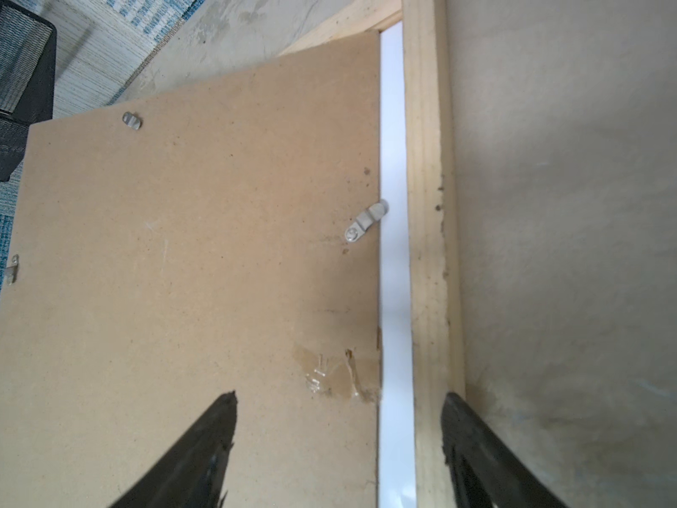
Prompt: Which object has the greater depth, the spot at pixel 399,407 or the spot at pixel 291,186?
Response: The spot at pixel 291,186.

Prompt: what depth is the spot at pixel 273,169 at
Roughly is fine.
Response: 168 millimetres.

Prompt: Work out how far the spot at pixel 432,137 is from the camera's viewpoint. Roughly is fine.
Response: 123 millimetres.

Prompt: Of the spot at pixel 430,75 and the spot at pixel 448,412, which has the smaller depth?
Response: The spot at pixel 448,412.

Prompt: The spot at pixel 363,189: more than 60 millimetres from the lens or not? Reply YES or NO.
Response: YES.

